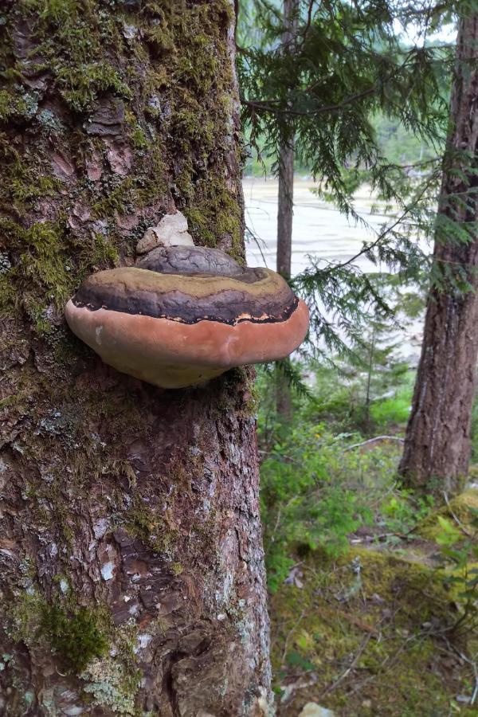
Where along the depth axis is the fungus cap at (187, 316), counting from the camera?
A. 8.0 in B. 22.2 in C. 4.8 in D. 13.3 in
B
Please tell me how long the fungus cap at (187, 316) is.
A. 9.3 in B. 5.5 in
A
